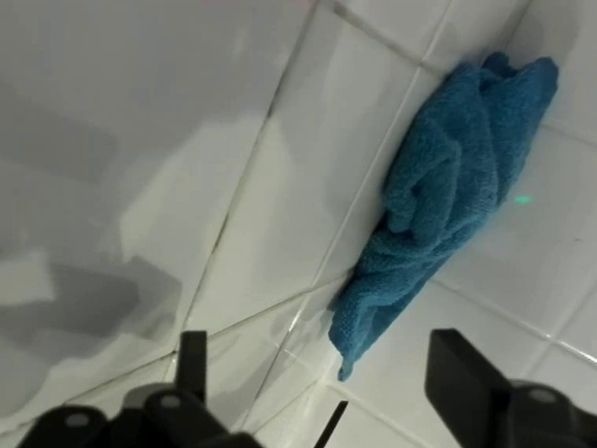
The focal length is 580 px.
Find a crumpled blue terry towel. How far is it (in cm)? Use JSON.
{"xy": [442, 181], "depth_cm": 27.2}
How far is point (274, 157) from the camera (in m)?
0.17
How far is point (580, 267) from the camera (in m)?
0.34
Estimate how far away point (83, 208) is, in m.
0.11
